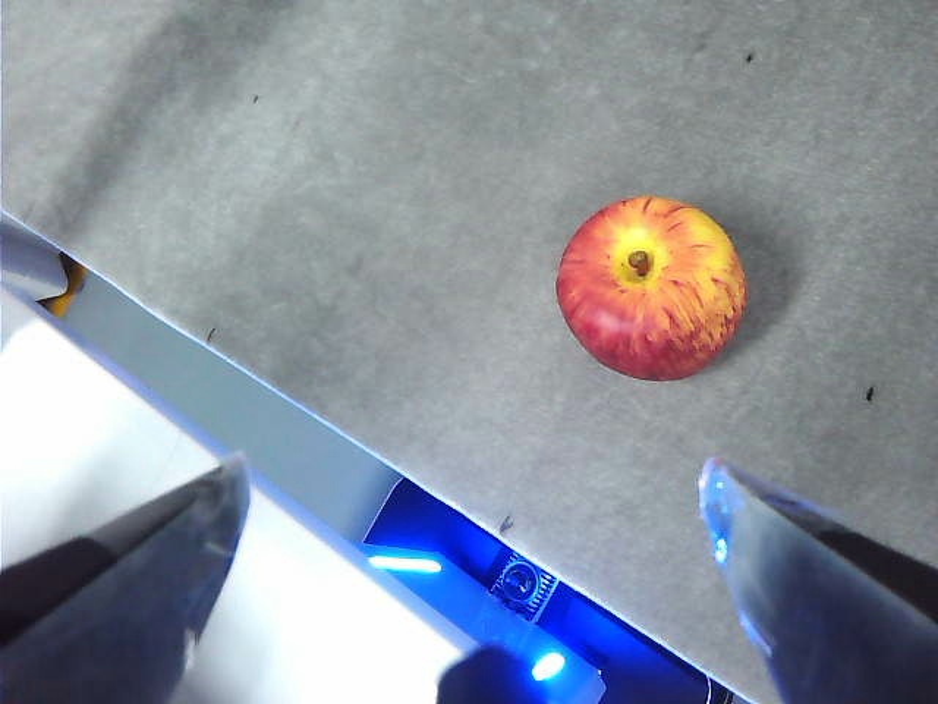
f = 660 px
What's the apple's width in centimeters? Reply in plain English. Close to 7.2 centimeters.
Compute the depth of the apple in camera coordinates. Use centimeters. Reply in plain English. It's 24.5 centimeters away.
